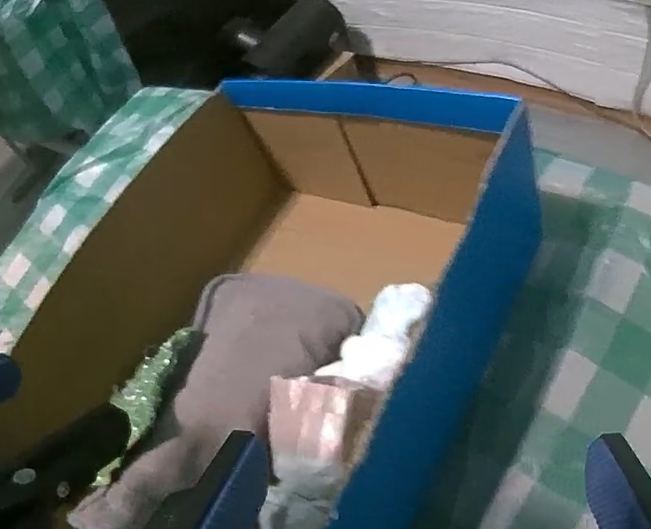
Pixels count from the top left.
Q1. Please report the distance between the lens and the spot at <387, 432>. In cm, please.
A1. 17.4

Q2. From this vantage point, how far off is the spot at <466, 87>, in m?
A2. 0.983

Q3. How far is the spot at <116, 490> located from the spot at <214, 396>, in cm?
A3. 7.6

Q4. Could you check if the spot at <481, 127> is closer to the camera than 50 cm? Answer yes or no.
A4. yes

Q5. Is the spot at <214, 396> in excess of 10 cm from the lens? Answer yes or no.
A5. yes

